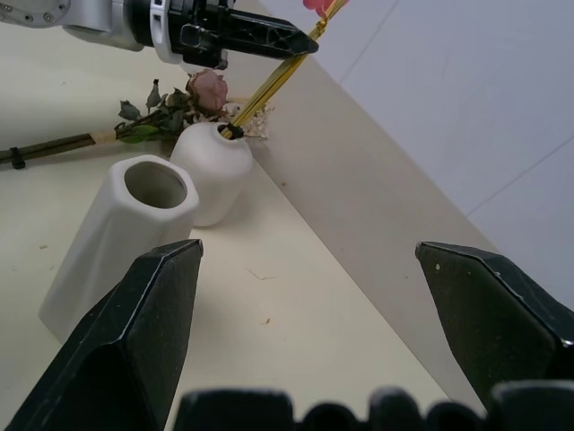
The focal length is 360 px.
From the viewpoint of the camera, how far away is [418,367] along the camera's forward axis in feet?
1.33

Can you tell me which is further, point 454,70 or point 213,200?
point 454,70

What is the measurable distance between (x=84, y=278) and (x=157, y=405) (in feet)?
0.54

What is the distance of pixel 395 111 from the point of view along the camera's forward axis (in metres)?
0.69

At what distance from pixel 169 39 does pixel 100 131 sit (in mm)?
129

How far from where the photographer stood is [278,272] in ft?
1.28

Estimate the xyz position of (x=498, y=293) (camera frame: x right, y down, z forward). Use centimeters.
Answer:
(4.3, 1.6, 7.0)

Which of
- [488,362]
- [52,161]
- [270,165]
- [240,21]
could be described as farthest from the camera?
[270,165]

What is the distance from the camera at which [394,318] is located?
0.43 meters

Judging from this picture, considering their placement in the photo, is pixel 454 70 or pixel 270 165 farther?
pixel 454 70

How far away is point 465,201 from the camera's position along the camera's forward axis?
0.65 metres

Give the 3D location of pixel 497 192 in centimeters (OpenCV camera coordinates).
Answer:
(37.5, -3.9, 61.7)

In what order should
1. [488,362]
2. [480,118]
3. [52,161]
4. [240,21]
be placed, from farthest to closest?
[480,118] → [52,161] → [240,21] → [488,362]

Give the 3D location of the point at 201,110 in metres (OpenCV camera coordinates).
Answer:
(-0.092, -0.117, 0.397)

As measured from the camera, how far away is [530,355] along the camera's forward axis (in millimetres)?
62

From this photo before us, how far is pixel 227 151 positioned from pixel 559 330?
0.30 m

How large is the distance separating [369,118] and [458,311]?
72.7 cm

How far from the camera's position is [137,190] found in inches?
7.66

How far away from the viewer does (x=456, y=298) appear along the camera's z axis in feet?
0.28

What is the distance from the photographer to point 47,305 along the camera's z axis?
0.24m

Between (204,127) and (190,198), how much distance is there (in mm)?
157

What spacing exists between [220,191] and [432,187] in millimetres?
513

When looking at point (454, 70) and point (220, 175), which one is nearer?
point (220, 175)
